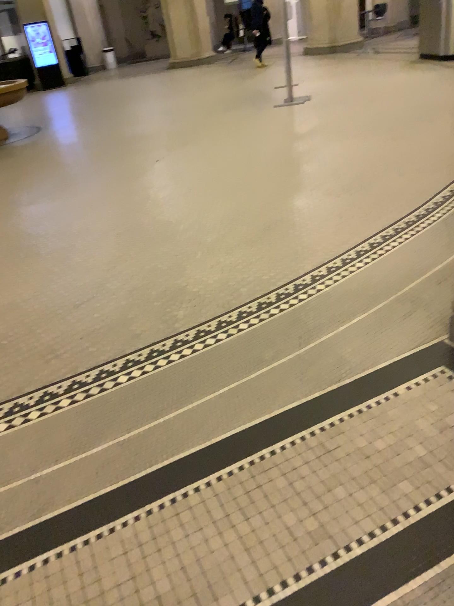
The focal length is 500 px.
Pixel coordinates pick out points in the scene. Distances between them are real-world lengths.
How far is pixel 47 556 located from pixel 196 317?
4.25 ft

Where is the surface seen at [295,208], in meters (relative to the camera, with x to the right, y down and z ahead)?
(0.50, -0.64, 3.63)

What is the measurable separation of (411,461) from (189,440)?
2.45 feet

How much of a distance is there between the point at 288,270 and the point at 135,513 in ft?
5.36

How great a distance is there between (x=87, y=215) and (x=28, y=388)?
2.27 m

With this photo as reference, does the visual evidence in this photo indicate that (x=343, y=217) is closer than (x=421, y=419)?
No

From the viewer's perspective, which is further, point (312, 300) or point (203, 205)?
point (203, 205)

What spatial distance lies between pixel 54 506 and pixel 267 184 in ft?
10.4

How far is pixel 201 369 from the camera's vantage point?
7.08 feet

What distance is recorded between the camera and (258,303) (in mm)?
2549

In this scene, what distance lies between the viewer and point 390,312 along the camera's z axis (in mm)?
2297

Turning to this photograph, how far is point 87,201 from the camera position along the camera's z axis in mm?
4527

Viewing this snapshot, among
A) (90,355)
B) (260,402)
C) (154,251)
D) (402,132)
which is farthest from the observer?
(402,132)

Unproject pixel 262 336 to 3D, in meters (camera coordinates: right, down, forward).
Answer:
(0.17, 0.18, 2.30)

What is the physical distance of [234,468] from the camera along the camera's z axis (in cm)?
165

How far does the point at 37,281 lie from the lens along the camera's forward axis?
10.5ft

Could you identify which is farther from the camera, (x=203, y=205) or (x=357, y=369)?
(x=203, y=205)

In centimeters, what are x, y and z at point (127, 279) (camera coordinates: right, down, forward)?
(-59, -10, 301)

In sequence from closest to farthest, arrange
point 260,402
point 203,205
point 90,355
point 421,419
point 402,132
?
point 421,419 < point 260,402 < point 90,355 < point 203,205 < point 402,132

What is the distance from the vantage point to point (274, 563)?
135 centimetres

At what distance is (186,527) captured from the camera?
149 cm

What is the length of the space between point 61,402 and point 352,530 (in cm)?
126

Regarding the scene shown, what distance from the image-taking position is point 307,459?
164cm
